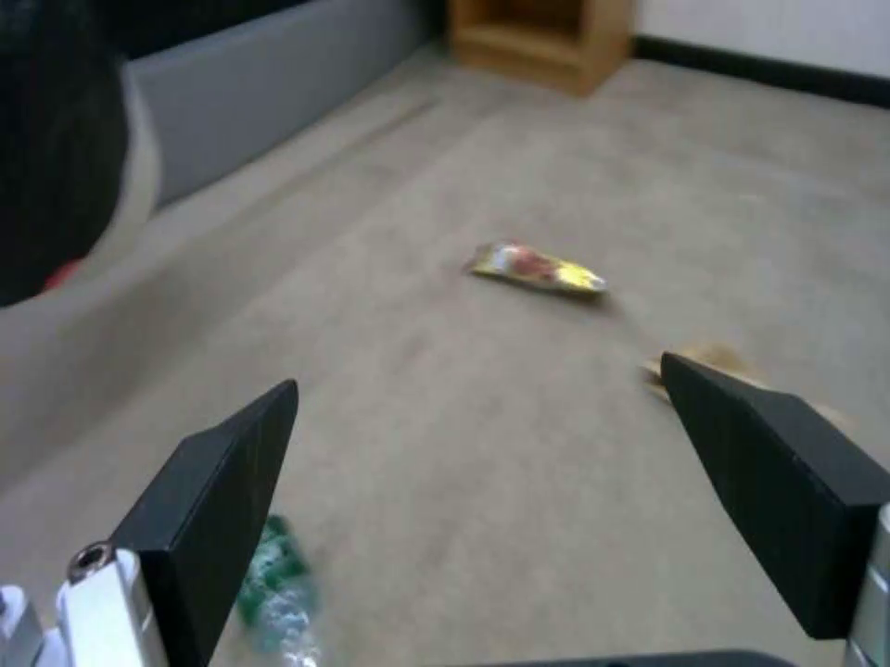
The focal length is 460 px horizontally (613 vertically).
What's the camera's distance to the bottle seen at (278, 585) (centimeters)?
34.1 cm
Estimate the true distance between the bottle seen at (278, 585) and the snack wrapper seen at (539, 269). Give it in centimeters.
44.5 cm
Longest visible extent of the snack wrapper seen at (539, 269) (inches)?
7.5 in
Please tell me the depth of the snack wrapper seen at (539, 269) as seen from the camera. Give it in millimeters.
641 mm
